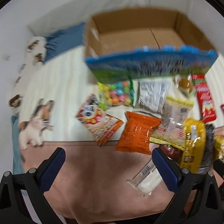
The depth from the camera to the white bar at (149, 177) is 19 centimetres.
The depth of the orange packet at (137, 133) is 22 centimetres.
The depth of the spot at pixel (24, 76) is 70 centimetres.
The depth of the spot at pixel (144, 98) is 24 centimetres.
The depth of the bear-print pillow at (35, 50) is 83 centimetres.
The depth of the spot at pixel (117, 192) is 21 centimetres.
